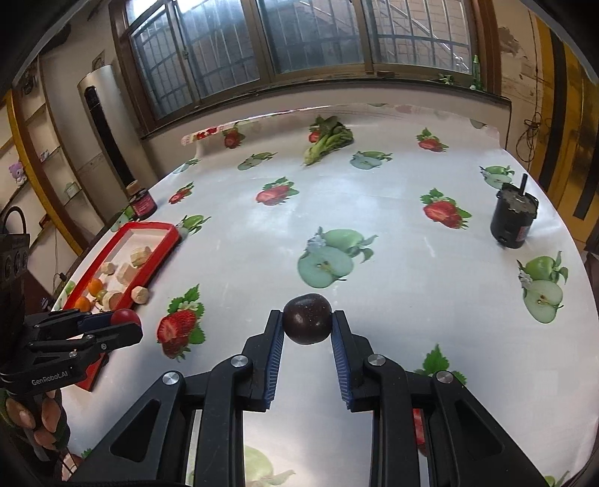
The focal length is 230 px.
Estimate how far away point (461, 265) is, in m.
0.212
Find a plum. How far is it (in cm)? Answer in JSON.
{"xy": [306, 315], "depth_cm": 11.4}
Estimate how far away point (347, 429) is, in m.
0.136
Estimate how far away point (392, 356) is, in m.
0.169
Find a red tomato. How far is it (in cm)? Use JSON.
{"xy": [121, 317], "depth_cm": 14.5}
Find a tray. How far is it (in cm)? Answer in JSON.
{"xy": [157, 235], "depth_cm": 36.5}
